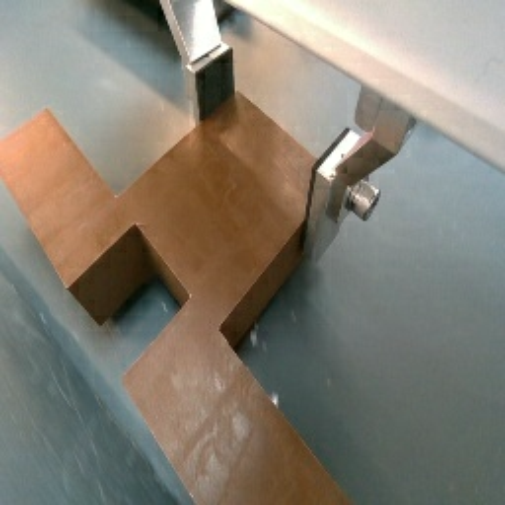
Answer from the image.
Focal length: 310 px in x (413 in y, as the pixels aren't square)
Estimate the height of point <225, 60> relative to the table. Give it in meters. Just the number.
0.046
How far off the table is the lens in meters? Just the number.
0.137
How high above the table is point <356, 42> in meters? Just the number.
0.096
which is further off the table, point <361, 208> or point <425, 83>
point <425, 83>
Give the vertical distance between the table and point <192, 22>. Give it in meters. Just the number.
0.059
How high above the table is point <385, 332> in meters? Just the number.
0.000
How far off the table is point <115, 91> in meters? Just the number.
0.000
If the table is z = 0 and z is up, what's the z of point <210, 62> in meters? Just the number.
0.049
